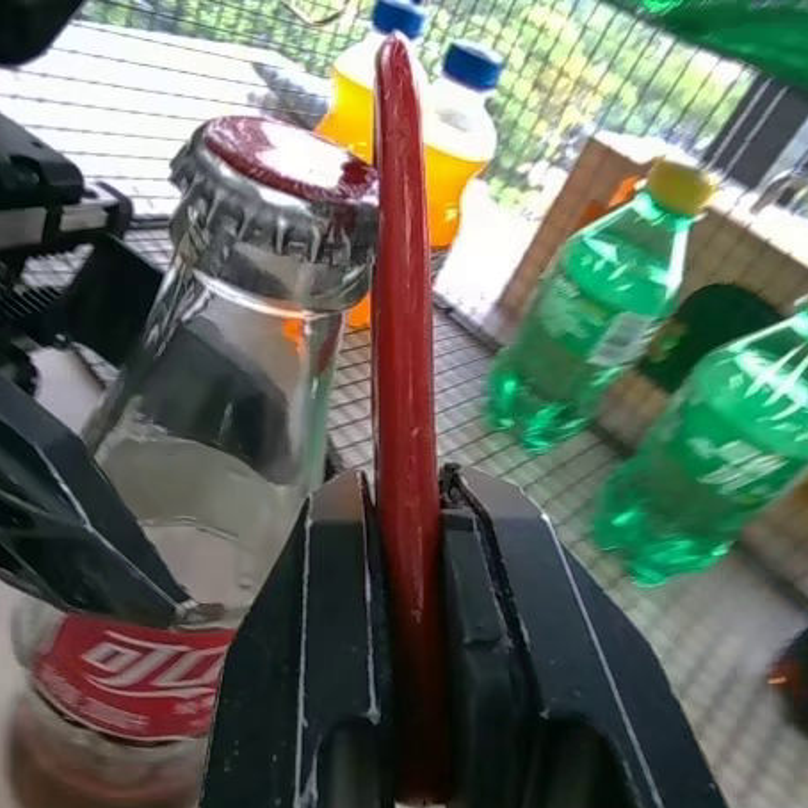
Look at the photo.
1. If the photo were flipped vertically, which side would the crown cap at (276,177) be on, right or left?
Left
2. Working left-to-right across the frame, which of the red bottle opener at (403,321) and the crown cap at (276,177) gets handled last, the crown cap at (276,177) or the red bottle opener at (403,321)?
The red bottle opener
